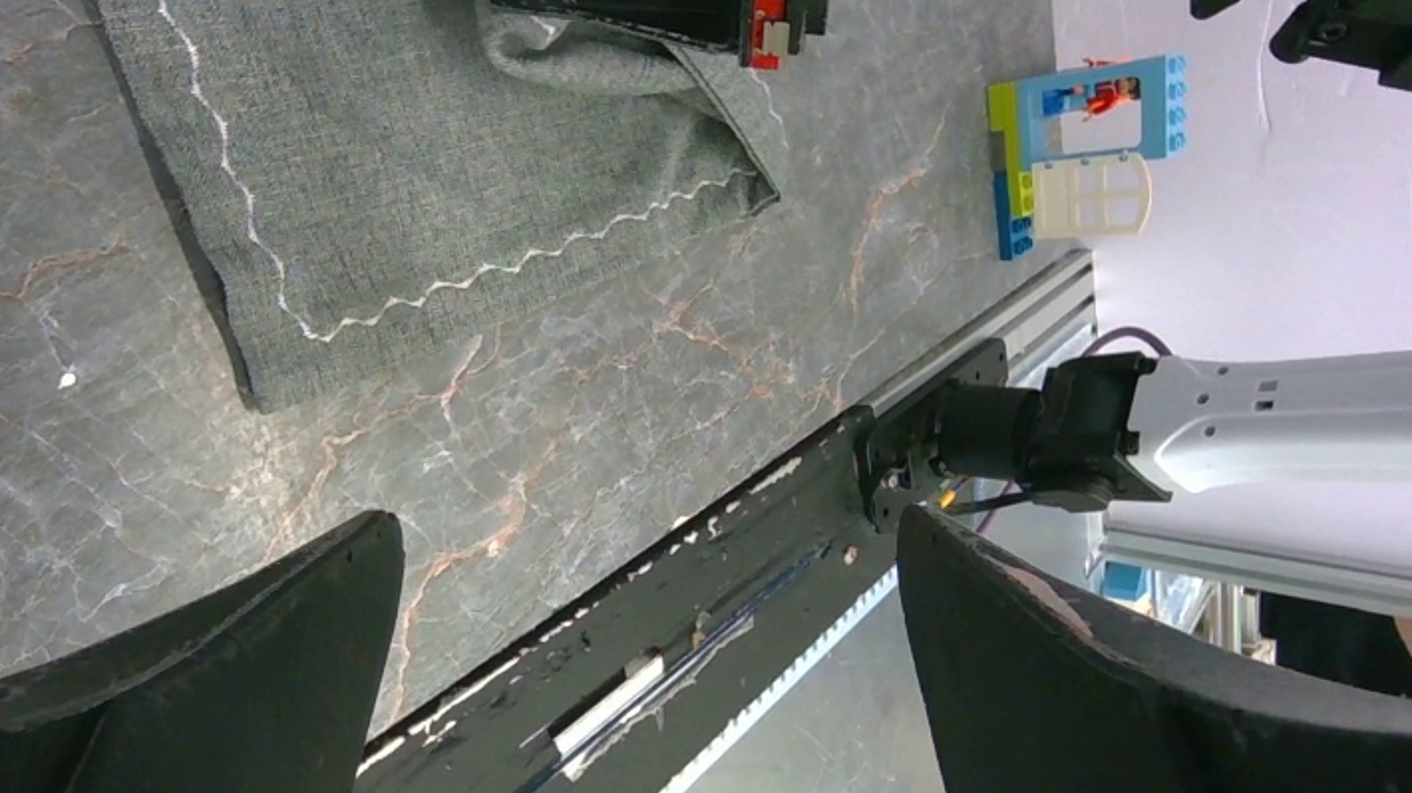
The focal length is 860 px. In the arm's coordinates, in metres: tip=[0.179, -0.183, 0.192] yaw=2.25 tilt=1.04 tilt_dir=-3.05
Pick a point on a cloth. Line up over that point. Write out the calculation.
Cloth: at (434, 154)
Where the gripper would land: (262, 441)
Offset right in the image ≈ 0.064 m
Offset up in the image ≈ 0.102 m
Image right, in the arm's axes = (cos(yaw), sin(yaw)) = (cos(2.25), sin(2.25)) = (-0.628, 0.778)
Image up, in the arm's axes = (-sin(yaw), cos(yaw)) = (-0.778, -0.628)
Move = offset right · image right + offset up · image up = 0.064 · (-0.628, 0.778) + 0.102 · (-0.778, -0.628) = (-0.120, -0.014) m
Goal = tip + move = (0.179, -0.183) + (-0.120, -0.014) = (0.059, -0.197) m
Distance to move = √((-0.120)² + (-0.014)²) = 0.121 m
Lined up already (within 0.02 m)? 0.121 ≥ 0.02, so no
